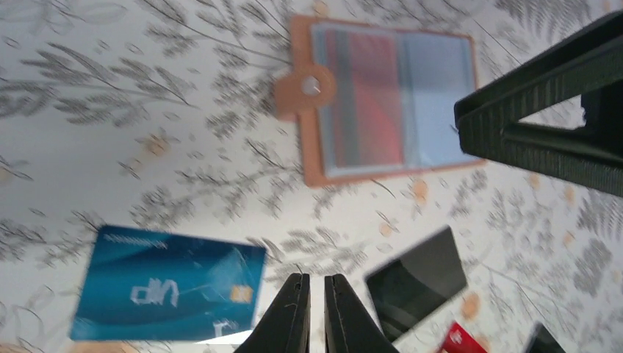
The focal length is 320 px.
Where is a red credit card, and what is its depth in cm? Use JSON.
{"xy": [455, 337], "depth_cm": 24.3}
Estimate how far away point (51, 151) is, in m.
0.14
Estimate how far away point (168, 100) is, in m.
0.17
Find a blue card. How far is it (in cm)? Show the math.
Location: (172, 287)
Edges: (84, 281), (255, 304)
Apparent size = √((255 - 84)² + (304 - 281)²) = 173 px
True size ≈ 8.4 cm
Distance from the camera = focal length · true size / apparent size = 320 · 8.4 / 173 = 15.5 cm
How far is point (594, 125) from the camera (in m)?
0.14
